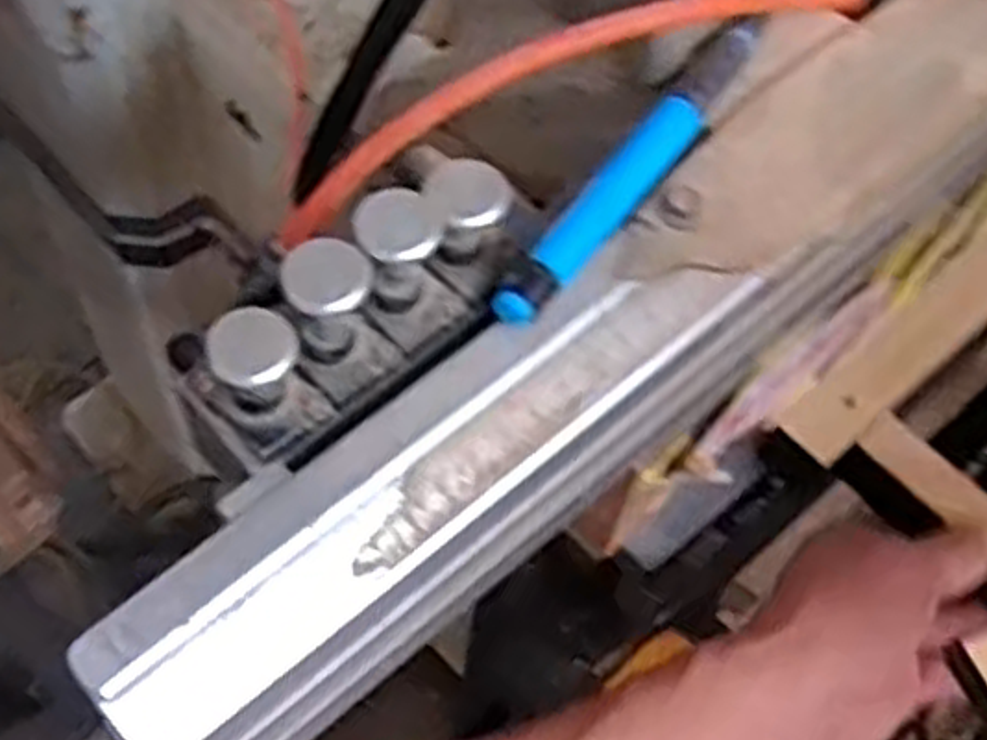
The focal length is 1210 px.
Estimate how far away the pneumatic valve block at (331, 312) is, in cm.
26.6
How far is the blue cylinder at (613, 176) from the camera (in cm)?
29.8
